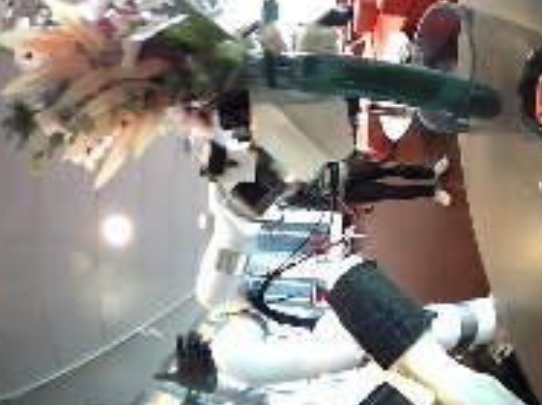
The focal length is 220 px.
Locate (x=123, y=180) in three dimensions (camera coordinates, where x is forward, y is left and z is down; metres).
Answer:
(1.773, 1.353, -0.168)

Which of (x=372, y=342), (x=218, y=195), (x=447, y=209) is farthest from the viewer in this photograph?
(x=447, y=209)

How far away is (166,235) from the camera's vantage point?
7.957ft

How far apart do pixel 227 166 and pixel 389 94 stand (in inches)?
6.26

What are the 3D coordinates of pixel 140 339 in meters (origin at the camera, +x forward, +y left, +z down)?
(1.900, 1.360, 1.479)

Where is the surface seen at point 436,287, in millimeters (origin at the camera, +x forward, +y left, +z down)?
(1571, -1427, 791)

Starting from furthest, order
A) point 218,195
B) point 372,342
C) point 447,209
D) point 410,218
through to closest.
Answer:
point 410,218 > point 447,209 > point 218,195 > point 372,342

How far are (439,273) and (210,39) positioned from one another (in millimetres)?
2196

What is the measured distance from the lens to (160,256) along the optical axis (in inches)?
91.66

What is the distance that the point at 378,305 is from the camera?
0.173 meters

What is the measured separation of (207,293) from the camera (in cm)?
42.6

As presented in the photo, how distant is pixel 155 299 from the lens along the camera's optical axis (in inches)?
86.33

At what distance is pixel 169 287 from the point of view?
8.044ft

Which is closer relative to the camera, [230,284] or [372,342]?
[372,342]

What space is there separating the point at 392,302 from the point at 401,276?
2787 millimetres

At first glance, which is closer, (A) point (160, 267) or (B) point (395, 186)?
(B) point (395, 186)

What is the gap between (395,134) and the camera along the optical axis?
1.592m

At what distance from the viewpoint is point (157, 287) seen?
2.260 meters

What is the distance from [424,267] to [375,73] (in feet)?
7.622

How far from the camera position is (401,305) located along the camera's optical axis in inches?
6.59

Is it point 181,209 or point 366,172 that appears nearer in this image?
point 366,172

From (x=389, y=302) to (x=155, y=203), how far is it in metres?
2.448

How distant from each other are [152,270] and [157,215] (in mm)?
605
